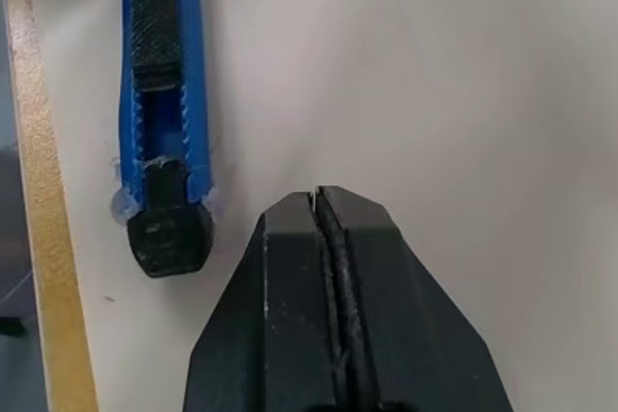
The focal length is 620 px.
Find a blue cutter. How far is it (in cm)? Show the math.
Location: (161, 113)
Endpoints: (124, 44), (202, 39)
Span in the image = sqrt((202 - 124)^2 + (44 - 39)^2) = 78 px
True span: about 1.5 cm
Depth = focal length * true span / span in the image = 620 * 1.5 / 78 = 11.9 cm
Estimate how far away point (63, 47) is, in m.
0.135
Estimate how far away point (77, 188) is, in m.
0.119
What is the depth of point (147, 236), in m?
0.098
